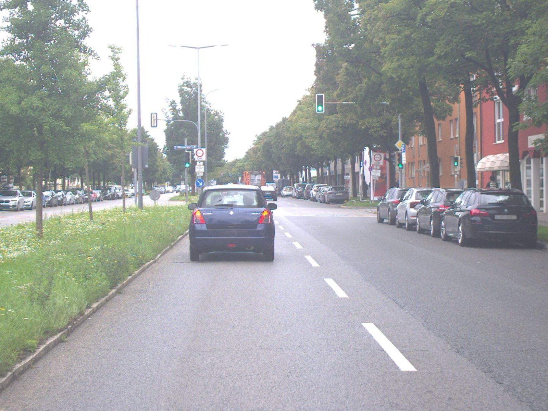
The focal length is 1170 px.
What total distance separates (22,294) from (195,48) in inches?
2660

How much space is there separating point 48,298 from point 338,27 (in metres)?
39.5

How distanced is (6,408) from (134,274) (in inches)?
312

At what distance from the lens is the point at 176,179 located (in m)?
77.9

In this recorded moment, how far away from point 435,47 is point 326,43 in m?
12.6

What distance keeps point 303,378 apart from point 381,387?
69 cm

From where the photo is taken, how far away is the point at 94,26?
24.4m

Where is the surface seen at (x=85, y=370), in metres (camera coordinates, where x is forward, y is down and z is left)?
(9.58, 1.34, 1.54)

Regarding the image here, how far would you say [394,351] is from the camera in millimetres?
10790

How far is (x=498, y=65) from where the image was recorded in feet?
133

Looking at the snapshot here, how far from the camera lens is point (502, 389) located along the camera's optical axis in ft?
29.5

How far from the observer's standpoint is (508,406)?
27.3 feet

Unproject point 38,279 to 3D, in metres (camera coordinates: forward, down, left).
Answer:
(13.36, 0.84, 2.69)

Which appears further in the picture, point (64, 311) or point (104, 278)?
point (104, 278)

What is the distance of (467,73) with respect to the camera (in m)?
37.2

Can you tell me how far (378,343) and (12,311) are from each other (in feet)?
11.8

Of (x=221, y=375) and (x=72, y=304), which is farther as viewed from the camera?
(x=72, y=304)

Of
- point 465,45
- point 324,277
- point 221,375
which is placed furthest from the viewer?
point 465,45

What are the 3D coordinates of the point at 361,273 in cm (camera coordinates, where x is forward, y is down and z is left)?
(2035, 117, -152)

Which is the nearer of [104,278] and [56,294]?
[56,294]

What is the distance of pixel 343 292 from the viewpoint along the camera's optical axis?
16.7 metres

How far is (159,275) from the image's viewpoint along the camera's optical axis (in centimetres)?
1969

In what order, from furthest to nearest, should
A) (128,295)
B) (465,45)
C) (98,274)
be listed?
1. (465,45)
2. (128,295)
3. (98,274)
